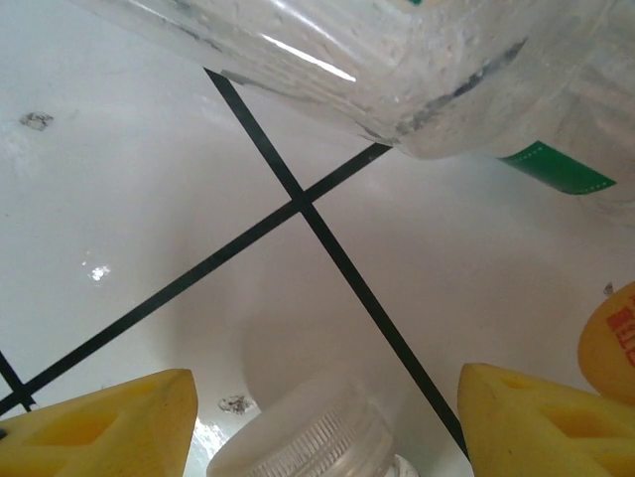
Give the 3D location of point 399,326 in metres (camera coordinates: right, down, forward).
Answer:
(0.023, 0.023, 0.108)

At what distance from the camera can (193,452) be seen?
0.369 ft

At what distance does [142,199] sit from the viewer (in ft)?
0.363

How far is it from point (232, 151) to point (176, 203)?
0.85 inches

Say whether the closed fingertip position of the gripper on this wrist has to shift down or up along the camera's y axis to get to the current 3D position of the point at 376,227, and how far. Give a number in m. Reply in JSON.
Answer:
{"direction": "up", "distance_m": 0.039}

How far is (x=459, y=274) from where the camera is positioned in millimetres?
107

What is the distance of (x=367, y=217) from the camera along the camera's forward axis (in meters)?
0.108

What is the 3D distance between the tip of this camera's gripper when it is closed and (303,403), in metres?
0.021

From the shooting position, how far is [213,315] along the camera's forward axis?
0.111m

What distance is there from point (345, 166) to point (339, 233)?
0.72 inches

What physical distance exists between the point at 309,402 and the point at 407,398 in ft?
0.090

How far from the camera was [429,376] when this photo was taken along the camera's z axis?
0.108m

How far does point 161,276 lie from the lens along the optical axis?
111 mm

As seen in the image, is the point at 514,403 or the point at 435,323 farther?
the point at 435,323

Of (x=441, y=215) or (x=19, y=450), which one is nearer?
(x=19, y=450)

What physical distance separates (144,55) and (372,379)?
11.1 cm

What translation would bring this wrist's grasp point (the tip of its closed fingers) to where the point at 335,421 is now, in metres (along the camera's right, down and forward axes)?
(0.003, 0.014, 0.012)

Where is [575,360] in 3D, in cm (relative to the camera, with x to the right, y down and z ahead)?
(7.1, 3.2, 10.6)

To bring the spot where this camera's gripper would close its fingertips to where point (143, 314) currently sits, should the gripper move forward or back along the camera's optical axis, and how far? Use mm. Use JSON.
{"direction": "forward", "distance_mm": 19}

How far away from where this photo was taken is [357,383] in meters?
0.110

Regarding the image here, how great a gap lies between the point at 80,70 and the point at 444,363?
0.431 feet

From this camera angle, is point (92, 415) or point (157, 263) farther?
point (157, 263)

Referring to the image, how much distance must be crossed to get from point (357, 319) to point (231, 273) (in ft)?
0.123

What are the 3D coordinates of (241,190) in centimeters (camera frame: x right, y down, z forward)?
(-2.1, -1.5, 10.9)

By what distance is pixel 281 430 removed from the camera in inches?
4.18
